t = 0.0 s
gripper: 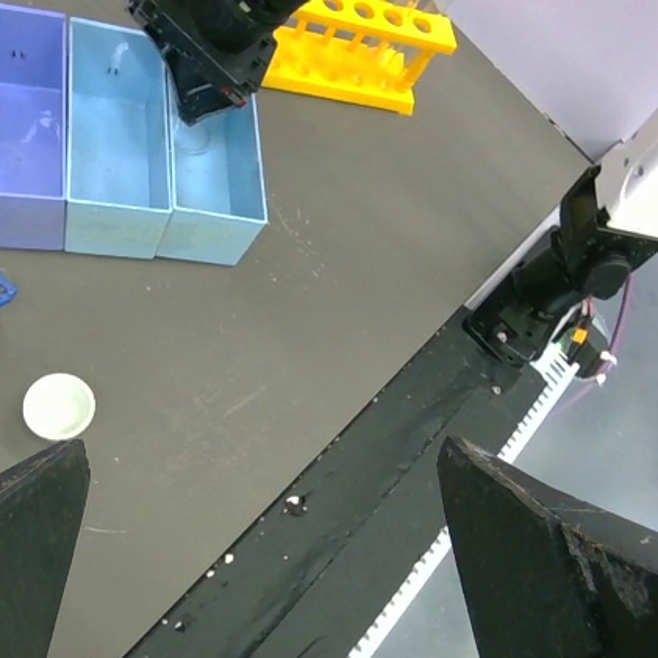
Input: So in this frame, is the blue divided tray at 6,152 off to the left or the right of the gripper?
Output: Left
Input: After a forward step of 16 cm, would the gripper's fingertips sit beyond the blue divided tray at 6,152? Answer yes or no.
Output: No
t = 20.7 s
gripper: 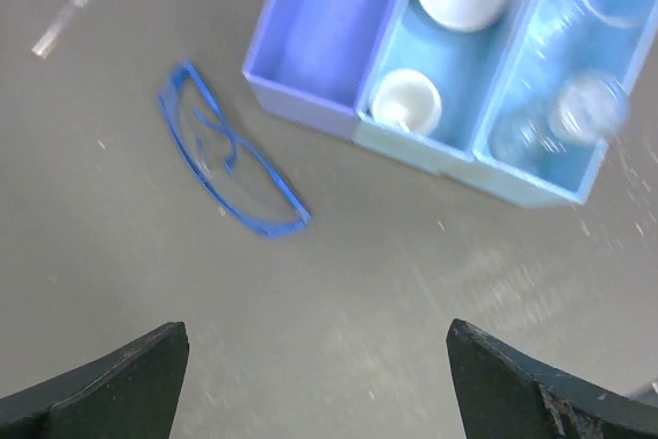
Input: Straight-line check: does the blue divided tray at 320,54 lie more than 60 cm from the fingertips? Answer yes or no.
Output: No
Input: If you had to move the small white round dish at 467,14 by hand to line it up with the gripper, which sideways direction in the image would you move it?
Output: Left
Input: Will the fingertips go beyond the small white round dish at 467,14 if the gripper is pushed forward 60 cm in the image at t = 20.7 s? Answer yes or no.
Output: Yes
